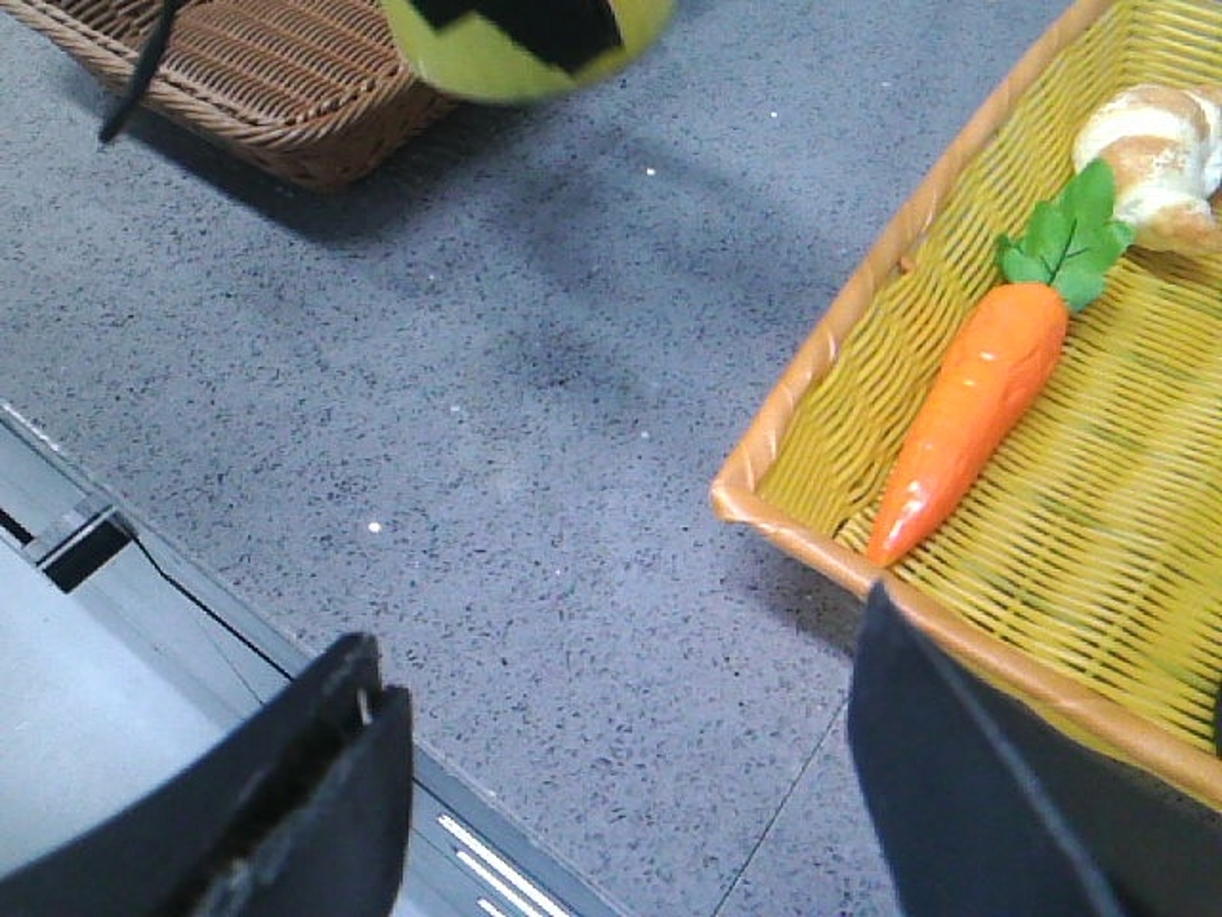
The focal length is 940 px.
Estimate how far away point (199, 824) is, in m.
0.074
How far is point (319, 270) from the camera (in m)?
0.440
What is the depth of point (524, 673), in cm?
32.5
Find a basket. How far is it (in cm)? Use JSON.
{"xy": [1072, 581], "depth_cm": 34.1}
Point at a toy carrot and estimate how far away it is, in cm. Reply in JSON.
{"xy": [1003, 354], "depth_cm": 36.0}
